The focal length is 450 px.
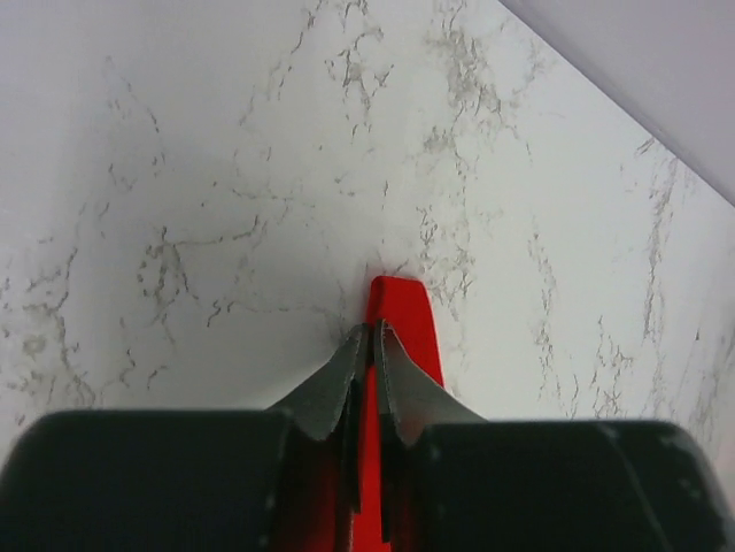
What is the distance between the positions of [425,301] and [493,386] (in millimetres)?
62

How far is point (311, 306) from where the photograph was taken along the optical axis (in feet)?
0.46

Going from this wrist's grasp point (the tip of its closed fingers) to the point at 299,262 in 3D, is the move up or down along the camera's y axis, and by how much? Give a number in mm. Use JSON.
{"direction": "up", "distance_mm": 23}

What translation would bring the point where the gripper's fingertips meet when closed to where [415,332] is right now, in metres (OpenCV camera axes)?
(0.017, 0.001, 0.014)

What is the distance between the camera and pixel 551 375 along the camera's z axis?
0.725ft

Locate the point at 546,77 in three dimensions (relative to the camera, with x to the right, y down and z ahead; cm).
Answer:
(6.9, -8.0, 17.9)

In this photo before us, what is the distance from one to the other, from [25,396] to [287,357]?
0.215 ft

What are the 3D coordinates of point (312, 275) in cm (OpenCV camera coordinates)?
(-1.9, -0.1, 13.9)

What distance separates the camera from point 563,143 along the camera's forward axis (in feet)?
0.63

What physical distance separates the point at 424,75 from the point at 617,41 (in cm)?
8.4

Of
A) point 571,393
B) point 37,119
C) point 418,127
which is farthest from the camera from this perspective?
point 571,393

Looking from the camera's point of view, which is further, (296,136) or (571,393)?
(571,393)

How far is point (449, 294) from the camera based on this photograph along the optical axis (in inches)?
6.78

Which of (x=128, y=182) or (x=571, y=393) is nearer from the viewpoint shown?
(x=128, y=182)

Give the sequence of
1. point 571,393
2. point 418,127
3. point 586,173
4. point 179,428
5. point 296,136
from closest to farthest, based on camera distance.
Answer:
point 179,428, point 296,136, point 418,127, point 586,173, point 571,393

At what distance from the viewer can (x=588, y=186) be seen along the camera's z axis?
8.20 inches

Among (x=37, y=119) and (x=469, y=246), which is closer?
(x=37, y=119)

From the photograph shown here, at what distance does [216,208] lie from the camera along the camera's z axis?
120mm

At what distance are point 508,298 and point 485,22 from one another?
0.348 ft

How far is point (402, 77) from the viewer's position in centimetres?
14.3

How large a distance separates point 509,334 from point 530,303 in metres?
0.02

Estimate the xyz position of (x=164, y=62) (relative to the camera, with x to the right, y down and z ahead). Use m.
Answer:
(-0.050, -0.051, 0.107)

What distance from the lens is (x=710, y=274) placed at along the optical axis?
0.30 meters

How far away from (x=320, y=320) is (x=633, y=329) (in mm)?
202

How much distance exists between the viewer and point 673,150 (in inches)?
9.64

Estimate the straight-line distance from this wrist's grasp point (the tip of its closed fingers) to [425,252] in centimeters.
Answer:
3.7

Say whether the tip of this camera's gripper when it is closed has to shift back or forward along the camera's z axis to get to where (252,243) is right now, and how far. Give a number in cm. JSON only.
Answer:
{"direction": "back", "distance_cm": 2.2}
